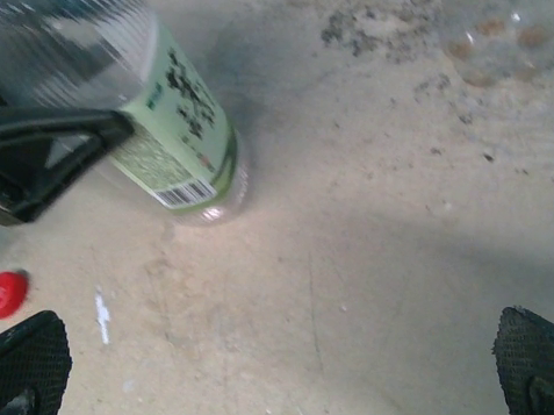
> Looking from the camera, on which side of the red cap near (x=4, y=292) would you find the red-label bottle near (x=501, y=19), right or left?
right
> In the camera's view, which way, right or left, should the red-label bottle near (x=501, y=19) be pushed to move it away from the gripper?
right
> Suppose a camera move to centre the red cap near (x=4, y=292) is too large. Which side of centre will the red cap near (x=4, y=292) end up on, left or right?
right
